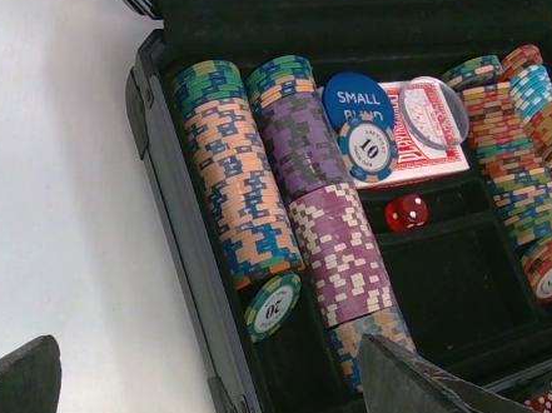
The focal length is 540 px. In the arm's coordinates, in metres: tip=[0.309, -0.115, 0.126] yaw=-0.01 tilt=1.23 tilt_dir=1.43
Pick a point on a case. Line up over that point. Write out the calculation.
Case: pixel (394, 30)
Spot straight below the gripper: (128, 397)
Error right in the picture ~ 0.137 m
Error up in the picture ~ 0.211 m
Picture right, in the arm's axes = (cos(yaw), sin(yaw)) = (cos(-0.01), sin(-0.01)) = (1.000, -0.010)
Picture up, in the arm's axes = (-sin(yaw), cos(yaw)) = (0.010, 1.000)
Move = error right * picture right + error up * picture up = 0.137 * (1.000, -0.010) + 0.211 * (0.010, 1.000) = (0.139, 0.210) m
Target = tip + move = (0.309, -0.115) + (0.139, 0.210) = (0.448, 0.095) m
Length of the move = sqrt(0.139**2 + 0.210**2) = 0.252 m
Lined up already (within 0.02 m)? 0.252 >= 0.02, so no
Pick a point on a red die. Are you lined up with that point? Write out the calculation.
Red die: pixel (406, 212)
Spot straight below the gripper: (128, 397)
Error right in the picture ~ 0.153 m
Error up in the picture ~ 0.110 m
Picture right, in the arm's axes = (cos(yaw), sin(yaw)) = (cos(-0.01), sin(-0.01)) = (1.000, -0.010)
Picture up, in the arm's axes = (-sin(yaw), cos(yaw)) = (0.010, 1.000)
Move = error right * picture right + error up * picture up = 0.153 * (1.000, -0.010) + 0.110 * (0.010, 1.000) = (0.154, 0.108) m
Target = tip + move = (0.309, -0.115) + (0.154, 0.108) = (0.463, -0.007) m
Length of the move = sqrt(0.154**2 + 0.108**2) = 0.188 m
Lined up (within 0.02 m)? 0.188 >= 0.02, so no
